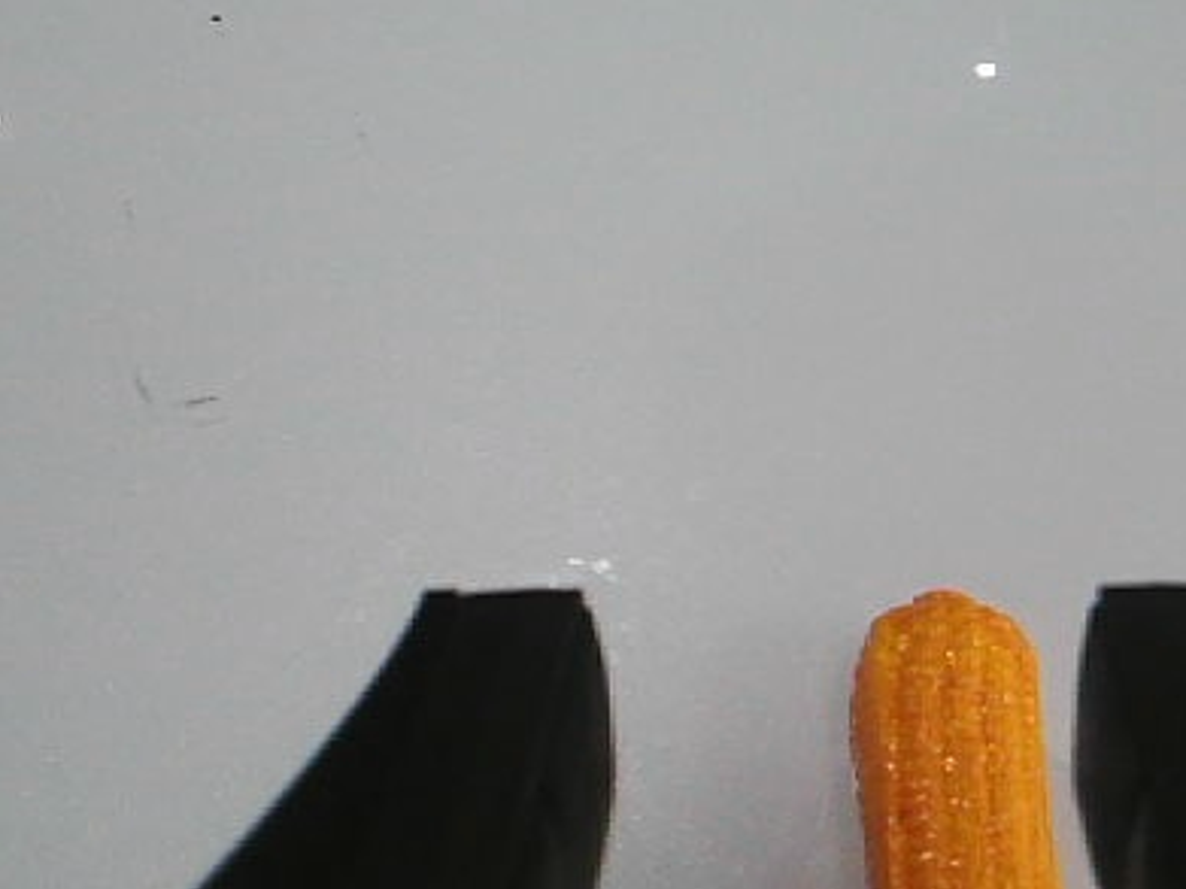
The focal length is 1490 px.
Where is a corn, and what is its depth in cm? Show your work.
Pixel: (947, 732)
Opposite edges: (866, 839), (1050, 820)
Size in the image = sqrt((1050 - 866)^2 + (839 - 820)^2) = 185 px
Physical size: about 4.1 cm
Depth = focal length * physical size / size in the image = 1490 * 4.1 / 185 = 33.0 cm
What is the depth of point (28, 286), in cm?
52.7
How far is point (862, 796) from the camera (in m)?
0.346
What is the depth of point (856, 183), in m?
0.542
